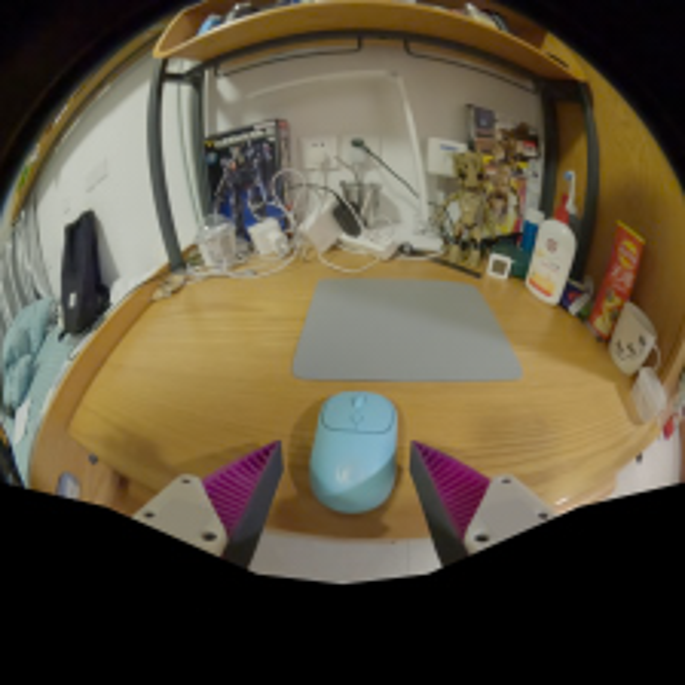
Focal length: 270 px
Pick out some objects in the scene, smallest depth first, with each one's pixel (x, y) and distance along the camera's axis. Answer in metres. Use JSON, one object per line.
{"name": "light blue computer mouse", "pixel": [353, 451], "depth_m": 0.174}
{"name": "white lotion bottle", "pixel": [555, 246], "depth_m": 0.309}
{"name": "gray mouse pad", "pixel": [356, 328], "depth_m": 0.329}
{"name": "gold robot figurine", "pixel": [469, 166], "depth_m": 0.392}
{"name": "small white square clock", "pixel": [499, 264], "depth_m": 0.422}
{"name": "white power strip", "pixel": [380, 249], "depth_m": 0.458}
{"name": "white power adapter", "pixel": [319, 230], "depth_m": 0.481}
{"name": "white wall socket", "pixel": [322, 151], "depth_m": 0.499}
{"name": "white wall socket", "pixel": [350, 154], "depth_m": 0.500}
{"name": "white power adapter", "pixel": [267, 236], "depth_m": 0.510}

